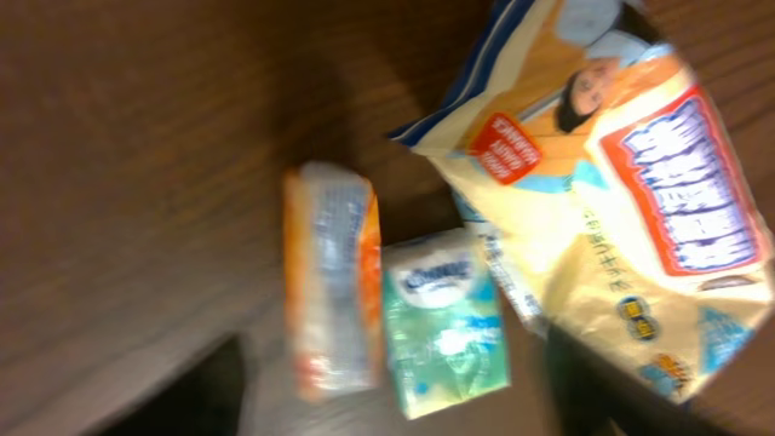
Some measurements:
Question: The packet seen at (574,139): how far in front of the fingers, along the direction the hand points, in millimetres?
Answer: 58 mm

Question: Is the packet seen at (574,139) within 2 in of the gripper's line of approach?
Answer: No

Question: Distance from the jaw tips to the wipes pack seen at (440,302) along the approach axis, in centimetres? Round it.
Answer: 7 cm

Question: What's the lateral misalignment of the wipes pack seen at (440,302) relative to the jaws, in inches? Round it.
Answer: 1 in to the right

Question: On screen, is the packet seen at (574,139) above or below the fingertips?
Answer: Above

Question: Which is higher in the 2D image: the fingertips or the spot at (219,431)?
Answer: The fingertips

